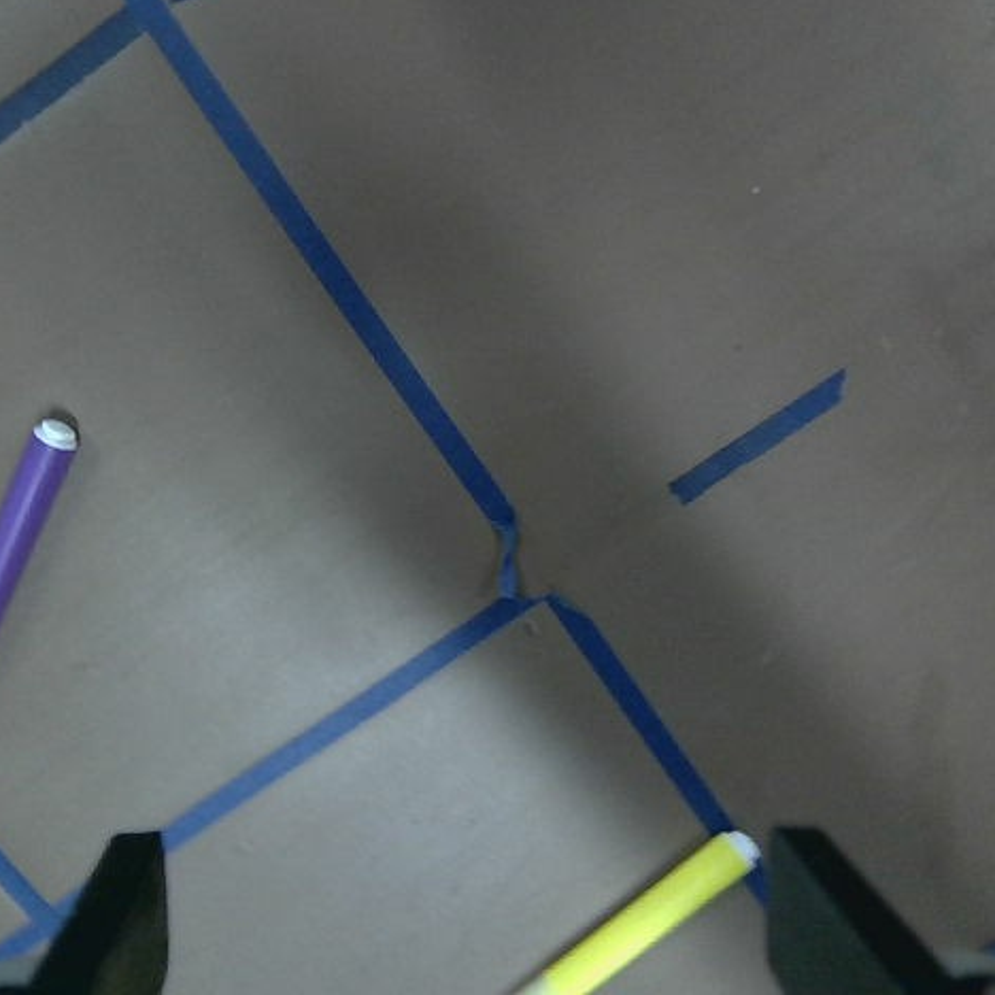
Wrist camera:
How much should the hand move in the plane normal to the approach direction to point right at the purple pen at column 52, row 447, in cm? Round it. 13cm left / 5cm up
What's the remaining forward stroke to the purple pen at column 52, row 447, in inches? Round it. 7in
